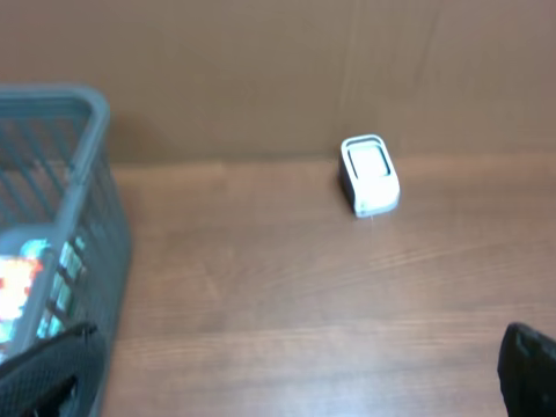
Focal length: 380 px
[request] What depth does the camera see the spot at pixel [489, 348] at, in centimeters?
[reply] ~56.1 centimeters
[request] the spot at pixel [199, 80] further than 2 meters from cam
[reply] No
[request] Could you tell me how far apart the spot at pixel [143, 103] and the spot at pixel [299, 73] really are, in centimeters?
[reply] ~29.8 centimeters
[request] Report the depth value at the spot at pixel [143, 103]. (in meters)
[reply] ~0.718 meters
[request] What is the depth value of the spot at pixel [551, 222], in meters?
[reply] ~0.718 meters
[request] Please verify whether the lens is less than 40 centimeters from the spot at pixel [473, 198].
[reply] No
